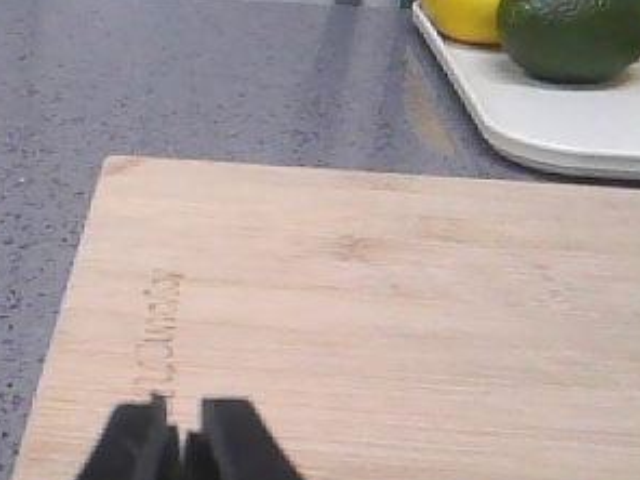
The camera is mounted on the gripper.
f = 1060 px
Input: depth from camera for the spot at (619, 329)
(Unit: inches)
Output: 11.8 in
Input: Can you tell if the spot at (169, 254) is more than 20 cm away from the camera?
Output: yep
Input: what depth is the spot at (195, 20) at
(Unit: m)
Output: 0.622 m
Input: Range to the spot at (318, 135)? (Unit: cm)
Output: 46.0 cm
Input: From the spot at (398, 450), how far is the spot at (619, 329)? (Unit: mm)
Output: 90 mm
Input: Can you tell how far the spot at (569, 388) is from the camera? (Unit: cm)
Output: 27.1 cm
